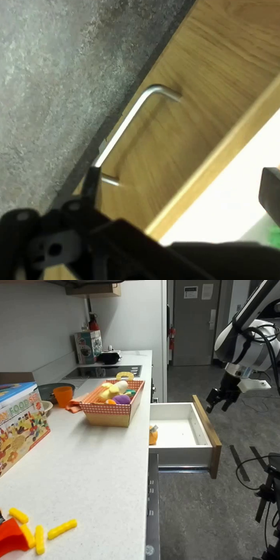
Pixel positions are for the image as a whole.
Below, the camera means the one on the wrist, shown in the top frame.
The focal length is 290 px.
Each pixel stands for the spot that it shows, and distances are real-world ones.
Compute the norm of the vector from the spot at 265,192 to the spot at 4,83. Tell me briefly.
I get 97.2 centimetres.
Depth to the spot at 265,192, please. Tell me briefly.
Depth: 15.8 centimetres.
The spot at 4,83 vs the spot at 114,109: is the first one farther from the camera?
no
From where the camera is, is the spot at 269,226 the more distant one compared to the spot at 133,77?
no
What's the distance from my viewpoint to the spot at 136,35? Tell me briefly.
The camera is 98.0 centimetres from the spot at 136,35.
